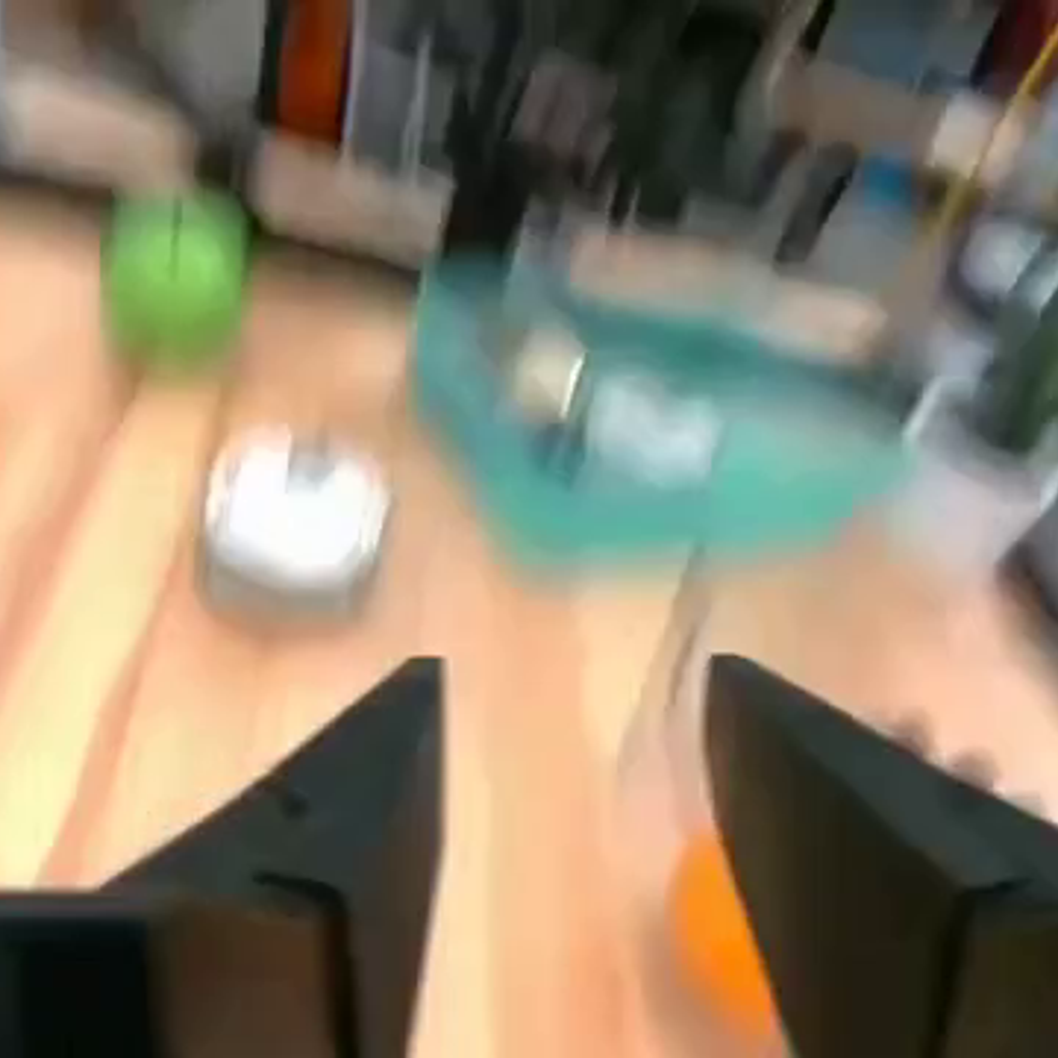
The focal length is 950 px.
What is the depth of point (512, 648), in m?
0.443
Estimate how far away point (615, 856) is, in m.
0.372
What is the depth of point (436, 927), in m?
0.331
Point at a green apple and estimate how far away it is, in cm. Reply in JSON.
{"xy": [177, 236], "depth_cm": 50.9}
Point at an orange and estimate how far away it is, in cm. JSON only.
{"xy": [715, 941], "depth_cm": 31.2}
